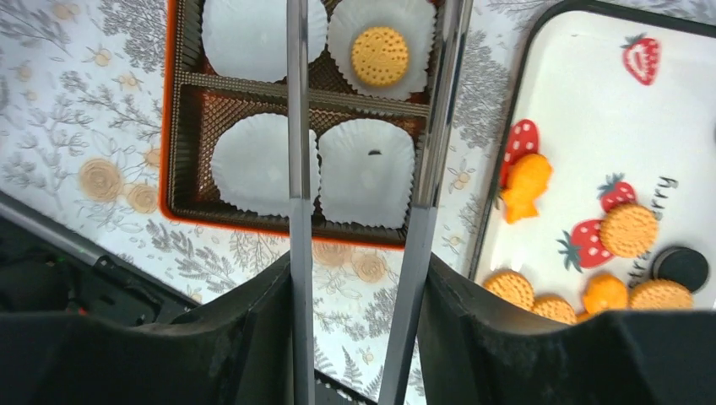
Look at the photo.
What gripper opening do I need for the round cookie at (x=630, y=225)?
4.9 centimetres
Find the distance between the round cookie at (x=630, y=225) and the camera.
32.3 centimetres
